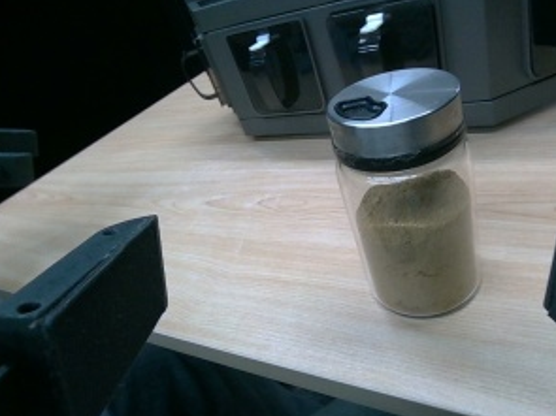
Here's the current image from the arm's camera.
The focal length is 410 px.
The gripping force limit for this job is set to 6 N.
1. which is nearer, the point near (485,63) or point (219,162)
The point near (485,63).
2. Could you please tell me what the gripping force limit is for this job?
It is set to 6 N.
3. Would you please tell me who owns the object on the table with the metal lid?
Sorry, the photo can't tell me that.
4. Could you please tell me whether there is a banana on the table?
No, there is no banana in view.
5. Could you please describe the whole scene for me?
A clear jar with a shiny metal lid, partly filled with a brownish powder, stands on a light wood-grain table. Behind it is a dark grey object with glossy panels, and dark gripper fingers show at the edges of the view.
